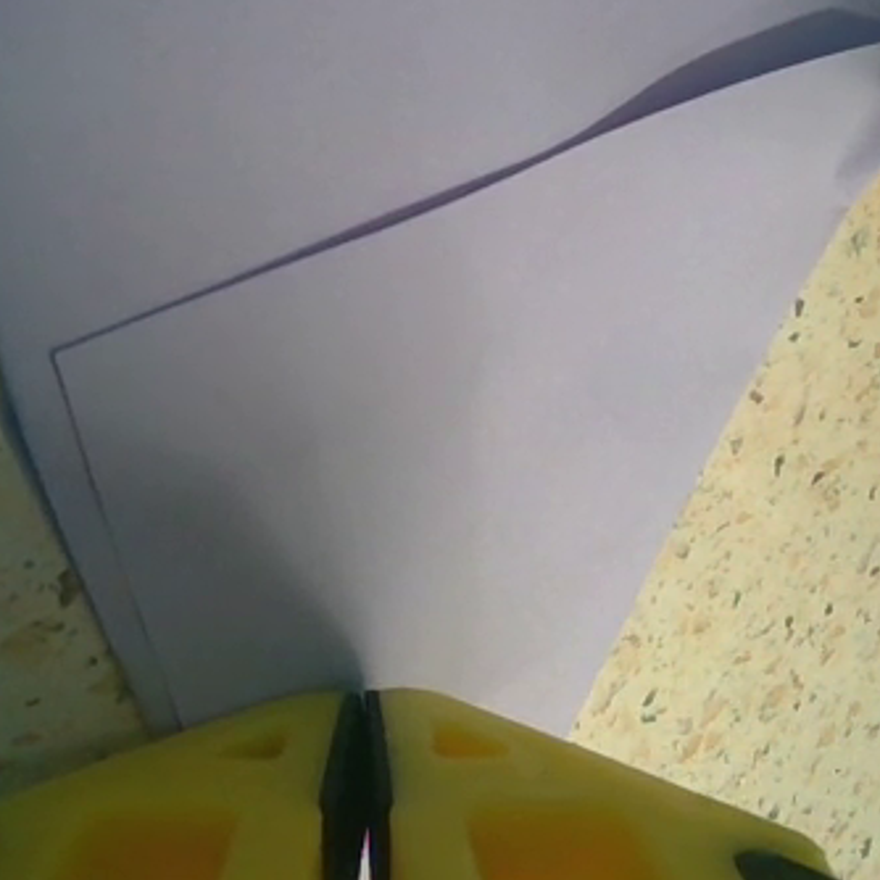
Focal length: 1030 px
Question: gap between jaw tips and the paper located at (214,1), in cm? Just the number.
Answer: 6.4

